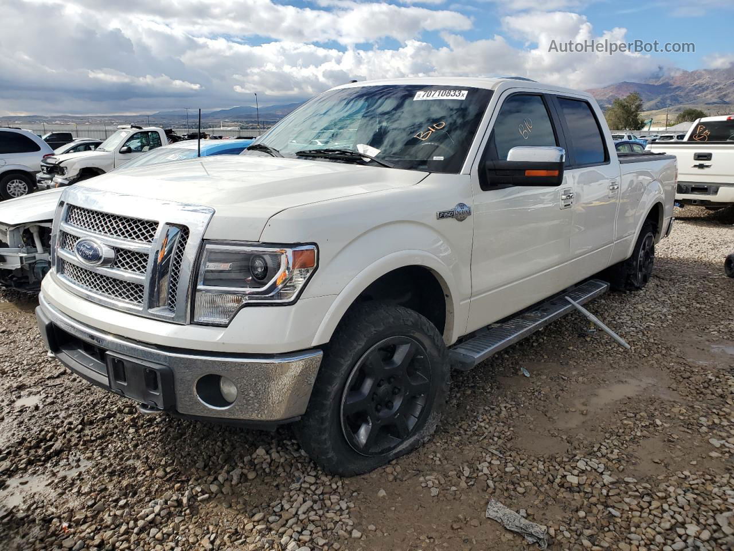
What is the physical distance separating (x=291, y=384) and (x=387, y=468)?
2.93ft

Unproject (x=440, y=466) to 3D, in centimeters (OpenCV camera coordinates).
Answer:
(38, 99, 286)

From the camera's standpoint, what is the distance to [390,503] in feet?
8.43

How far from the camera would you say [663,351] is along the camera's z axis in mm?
4465

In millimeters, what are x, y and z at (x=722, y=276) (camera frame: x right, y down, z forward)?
(4373, 11, 6773)

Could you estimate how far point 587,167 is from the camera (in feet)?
13.7

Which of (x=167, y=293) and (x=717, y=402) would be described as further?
(x=717, y=402)

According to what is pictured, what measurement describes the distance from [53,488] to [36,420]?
769 mm

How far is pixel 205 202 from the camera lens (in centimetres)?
228

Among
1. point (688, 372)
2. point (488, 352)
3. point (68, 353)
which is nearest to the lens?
point (68, 353)

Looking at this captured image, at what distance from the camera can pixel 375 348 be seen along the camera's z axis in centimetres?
256

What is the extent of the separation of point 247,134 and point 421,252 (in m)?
20.1

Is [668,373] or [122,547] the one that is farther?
[668,373]

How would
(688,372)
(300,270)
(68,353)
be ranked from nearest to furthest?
(300,270)
(68,353)
(688,372)

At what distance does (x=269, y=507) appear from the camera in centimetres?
252

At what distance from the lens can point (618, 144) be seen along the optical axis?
10758 mm

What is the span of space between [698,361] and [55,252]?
176 inches

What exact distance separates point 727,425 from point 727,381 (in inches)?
28.3

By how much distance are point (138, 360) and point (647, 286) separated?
19.0ft

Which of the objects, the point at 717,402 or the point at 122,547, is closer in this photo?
the point at 122,547

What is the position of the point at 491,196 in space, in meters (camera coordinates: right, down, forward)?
(0.71, -0.45, 3.14)

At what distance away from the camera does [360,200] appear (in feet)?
8.25

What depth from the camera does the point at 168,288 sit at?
222 cm
